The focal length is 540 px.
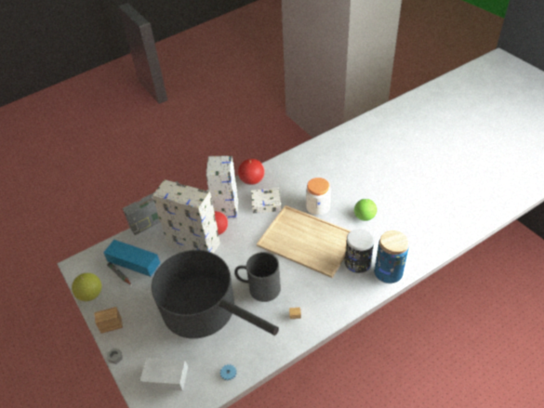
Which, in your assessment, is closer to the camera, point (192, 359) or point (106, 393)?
point (192, 359)

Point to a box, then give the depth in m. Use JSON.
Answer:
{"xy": [266, 200], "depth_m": 1.645}

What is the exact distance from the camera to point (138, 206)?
1.57 metres

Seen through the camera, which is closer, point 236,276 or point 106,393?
point 236,276

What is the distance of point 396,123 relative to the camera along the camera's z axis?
6.261 ft

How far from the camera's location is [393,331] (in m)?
2.17

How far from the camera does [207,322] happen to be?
1.32 meters

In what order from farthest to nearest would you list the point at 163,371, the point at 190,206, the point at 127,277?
the point at 127,277 > the point at 190,206 > the point at 163,371

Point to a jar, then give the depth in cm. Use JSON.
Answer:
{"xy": [318, 196], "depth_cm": 157.3}

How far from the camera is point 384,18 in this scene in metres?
2.38

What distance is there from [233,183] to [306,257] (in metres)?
0.30

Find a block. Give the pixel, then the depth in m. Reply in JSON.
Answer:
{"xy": [132, 257], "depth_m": 1.504}

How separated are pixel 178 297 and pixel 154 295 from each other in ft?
0.34

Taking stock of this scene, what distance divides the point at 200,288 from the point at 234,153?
1562mm

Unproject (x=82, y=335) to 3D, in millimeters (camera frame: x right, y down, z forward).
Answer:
(-783, 541, 2228)

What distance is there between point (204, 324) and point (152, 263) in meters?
0.27

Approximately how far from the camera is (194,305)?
4.699 feet

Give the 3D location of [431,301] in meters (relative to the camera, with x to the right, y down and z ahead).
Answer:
(0.661, 0.406, 2.254)

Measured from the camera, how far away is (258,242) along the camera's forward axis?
61.43 inches

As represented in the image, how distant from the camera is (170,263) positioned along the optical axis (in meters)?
1.42
